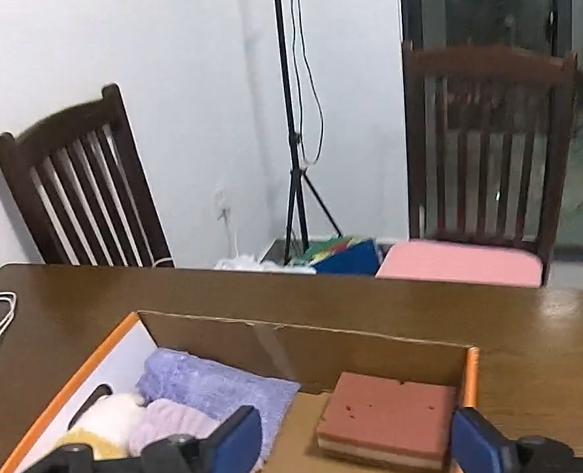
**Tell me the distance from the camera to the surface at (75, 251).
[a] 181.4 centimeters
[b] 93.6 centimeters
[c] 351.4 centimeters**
b

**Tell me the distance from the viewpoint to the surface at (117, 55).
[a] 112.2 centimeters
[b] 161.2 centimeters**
a

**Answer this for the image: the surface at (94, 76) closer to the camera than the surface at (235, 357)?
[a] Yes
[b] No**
b

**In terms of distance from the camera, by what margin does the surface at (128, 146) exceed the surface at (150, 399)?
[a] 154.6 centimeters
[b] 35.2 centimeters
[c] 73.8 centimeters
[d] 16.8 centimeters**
c

